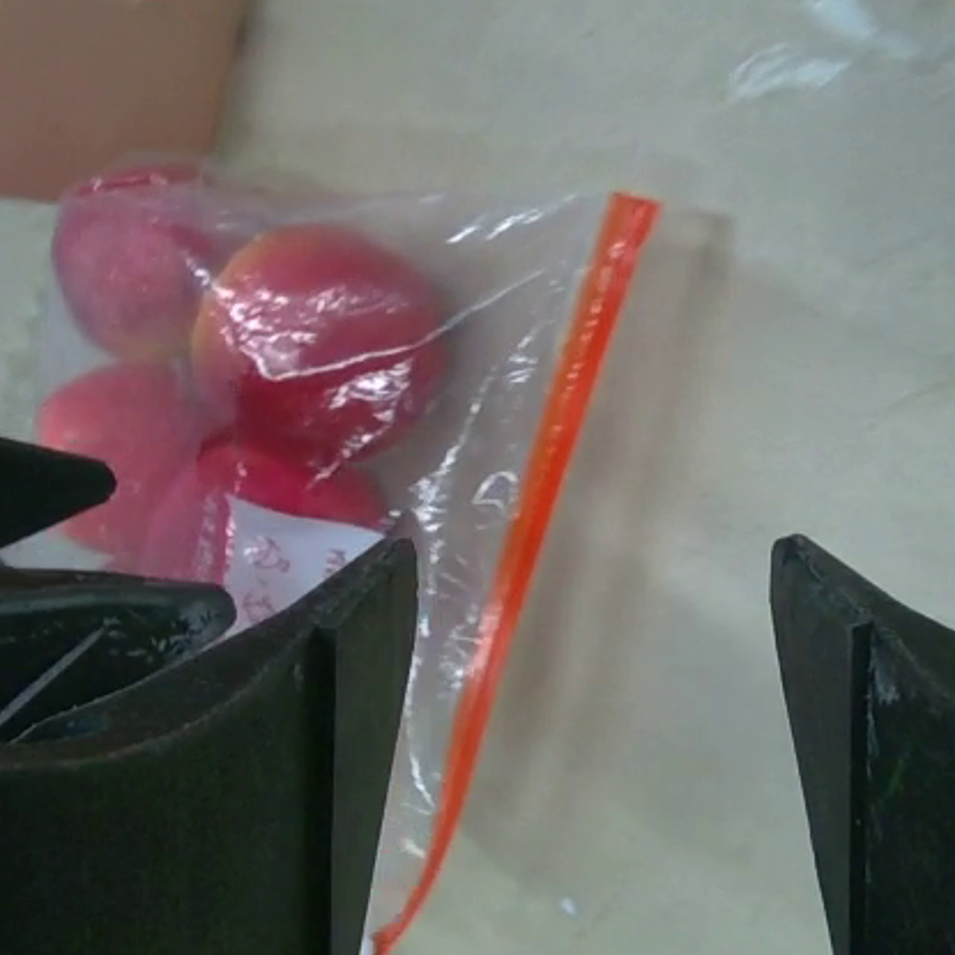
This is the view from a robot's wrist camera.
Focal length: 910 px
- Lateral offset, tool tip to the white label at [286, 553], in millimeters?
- 91 mm left.
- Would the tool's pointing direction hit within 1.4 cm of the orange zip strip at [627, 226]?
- No.
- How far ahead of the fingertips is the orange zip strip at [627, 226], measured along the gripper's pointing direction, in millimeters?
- Roughly 117 mm.
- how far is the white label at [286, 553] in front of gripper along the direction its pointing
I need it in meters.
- Roughly 0.063 m.
